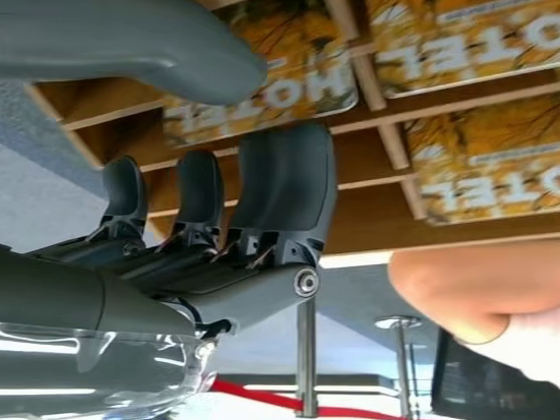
does pixel [516, 333] exceed 30cm in distance from the camera
(Y/N) -> Y.
How far is pixel [510, 134] from me, looking through this camera? -> From the lens, pixel [510, 134] is about 13.9cm away.
From this vantage point, how far off is pixel [516, 140]? -> Pixel [516, 140] lies at roughly 13.8cm from the camera.
What is the depth separation between pixel [436, 27] and pixel [429, 126], the farther of the two? -> Subtracting the depth of pixel [436, 27] from that of pixel [429, 126] gives 3.2cm.
How far does pixel [426, 174] lie from the point of view of this shot? -> Pixel [426, 174] appears at a camera distance of 14.4cm.
Depth of pixel [551, 144] from the viewer? -> The z-distance from the camera to pixel [551, 144] is 13.5cm.
